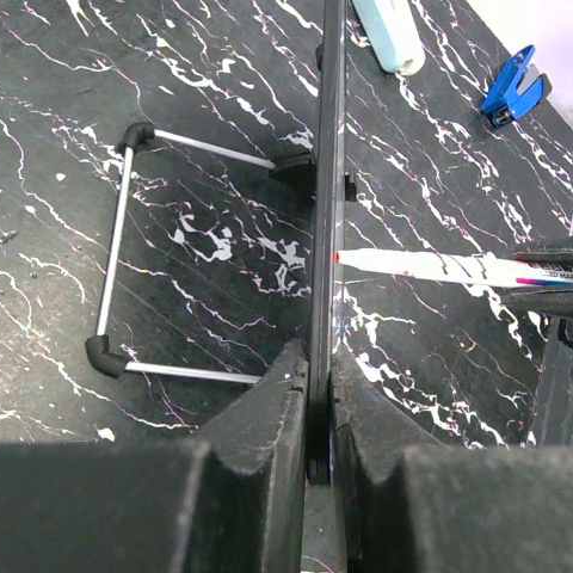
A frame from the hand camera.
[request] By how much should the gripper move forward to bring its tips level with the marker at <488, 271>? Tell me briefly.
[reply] It's 0.042 meters.
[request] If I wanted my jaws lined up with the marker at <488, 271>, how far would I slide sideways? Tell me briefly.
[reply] Estimate: 0.061 meters to the right.
